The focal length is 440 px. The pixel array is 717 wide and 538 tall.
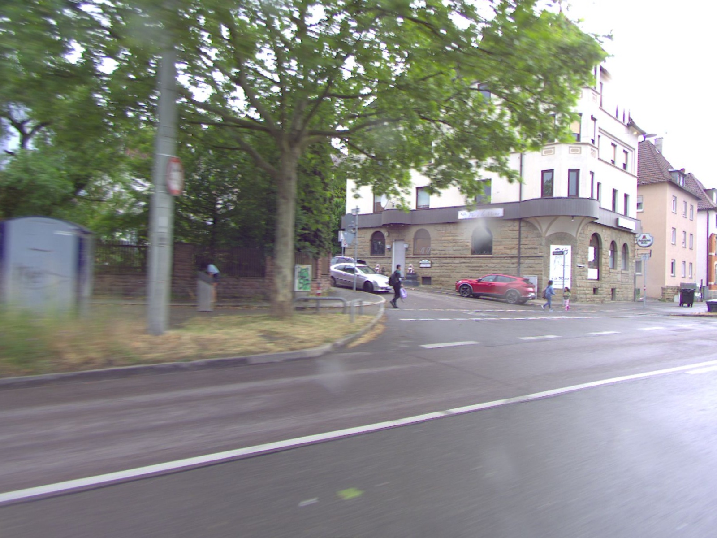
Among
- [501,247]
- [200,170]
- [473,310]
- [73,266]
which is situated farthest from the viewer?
[501,247]

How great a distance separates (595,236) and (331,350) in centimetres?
2814

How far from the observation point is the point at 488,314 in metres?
15.1

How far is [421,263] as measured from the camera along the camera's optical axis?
106 feet

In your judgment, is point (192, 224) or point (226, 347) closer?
point (226, 347)

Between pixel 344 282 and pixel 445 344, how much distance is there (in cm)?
1571

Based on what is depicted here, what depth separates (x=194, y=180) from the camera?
14427mm

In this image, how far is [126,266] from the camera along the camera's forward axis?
1461 cm

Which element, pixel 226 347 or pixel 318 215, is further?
pixel 318 215

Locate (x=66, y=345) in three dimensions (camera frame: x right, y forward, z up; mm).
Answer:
(-3912, 5771, -984)

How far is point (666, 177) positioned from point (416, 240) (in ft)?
76.0

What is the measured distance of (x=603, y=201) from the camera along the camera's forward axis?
3080 cm

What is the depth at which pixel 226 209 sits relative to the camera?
1469 cm

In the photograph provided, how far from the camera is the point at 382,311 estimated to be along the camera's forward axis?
47.0 ft

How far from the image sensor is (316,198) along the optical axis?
49.8ft

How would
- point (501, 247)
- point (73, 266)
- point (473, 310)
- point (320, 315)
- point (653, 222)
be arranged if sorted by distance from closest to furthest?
1. point (73, 266)
2. point (320, 315)
3. point (473, 310)
4. point (501, 247)
5. point (653, 222)

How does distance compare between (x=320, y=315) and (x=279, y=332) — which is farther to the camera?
(x=320, y=315)

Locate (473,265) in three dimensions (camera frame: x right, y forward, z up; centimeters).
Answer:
(771, 3001, 26)

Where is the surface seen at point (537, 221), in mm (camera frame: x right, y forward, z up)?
(10934, 27517, 2794)

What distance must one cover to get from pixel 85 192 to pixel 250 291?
827 centimetres

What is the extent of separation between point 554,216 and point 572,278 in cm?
396

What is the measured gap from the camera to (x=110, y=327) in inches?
246

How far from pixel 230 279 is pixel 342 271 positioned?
9.23 meters
